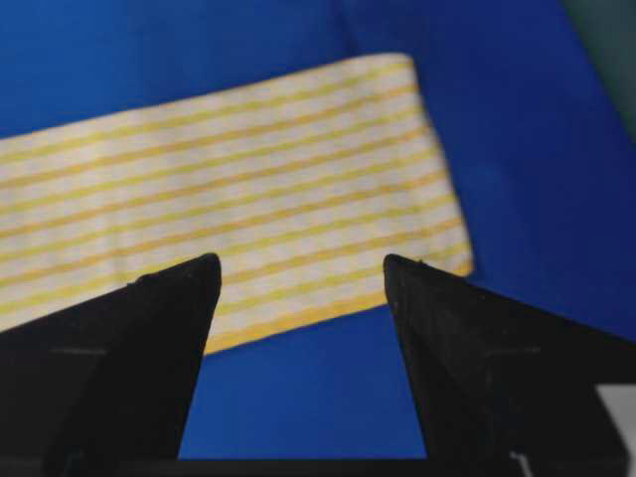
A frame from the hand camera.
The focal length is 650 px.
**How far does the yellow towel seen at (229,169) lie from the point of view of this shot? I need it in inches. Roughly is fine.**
13 in

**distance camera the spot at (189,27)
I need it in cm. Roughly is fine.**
38 cm

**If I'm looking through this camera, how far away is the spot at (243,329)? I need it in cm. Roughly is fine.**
31 cm

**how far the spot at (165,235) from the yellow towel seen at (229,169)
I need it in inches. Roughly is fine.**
2 in

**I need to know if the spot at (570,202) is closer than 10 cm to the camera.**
No

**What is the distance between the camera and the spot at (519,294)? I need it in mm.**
318 mm

